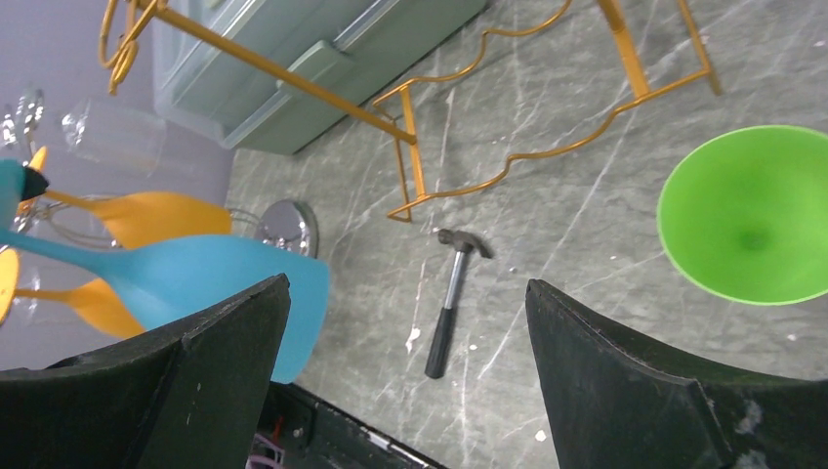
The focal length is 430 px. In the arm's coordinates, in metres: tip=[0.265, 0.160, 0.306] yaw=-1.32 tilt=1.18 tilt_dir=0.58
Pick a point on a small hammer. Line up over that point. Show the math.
Small hammer: at (461, 239)
Where the gripper would land: (622, 305)
Error right in the picture ~ -0.153 m
Error up in the picture ~ 0.073 m
Picture right, in the arm's axes = (cos(yaw), sin(yaw)) = (cos(-1.32), sin(-1.32)) = (0.248, -0.969)
Picture up, in the arm's axes = (-sin(yaw), cos(yaw)) = (0.969, 0.248)
Move = error right * picture right + error up * picture up = -0.153 * (0.248, -0.969) + 0.073 * (0.969, 0.248) = (0.033, 0.166) m
New position = tip + move = (0.265, 0.160) + (0.033, 0.166) = (0.298, 0.326) m
Length of the move = sqrt(0.033**2 + 0.166**2) = 0.169 m
Already lined up (within 0.02 m)? 0.169 >= 0.02, so no
